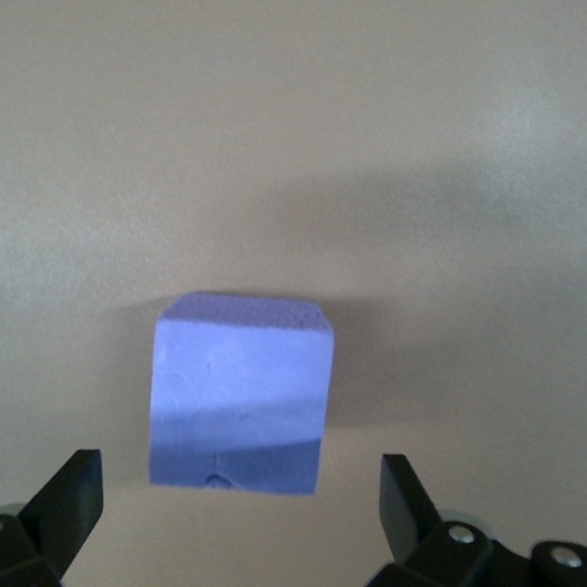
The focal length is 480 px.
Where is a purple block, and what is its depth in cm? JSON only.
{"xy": [241, 363], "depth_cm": 15.9}
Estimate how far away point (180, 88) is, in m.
0.20
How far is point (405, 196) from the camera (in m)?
0.20
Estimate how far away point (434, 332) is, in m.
0.21
